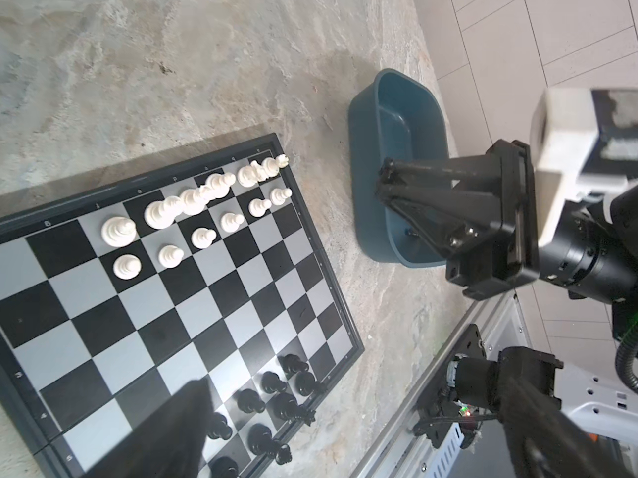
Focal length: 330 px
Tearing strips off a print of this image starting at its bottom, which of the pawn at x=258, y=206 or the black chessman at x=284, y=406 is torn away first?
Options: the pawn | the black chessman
the black chessman
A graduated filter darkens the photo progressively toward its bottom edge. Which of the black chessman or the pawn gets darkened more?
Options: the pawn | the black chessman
the black chessman
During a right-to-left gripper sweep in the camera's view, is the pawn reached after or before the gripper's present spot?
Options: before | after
after
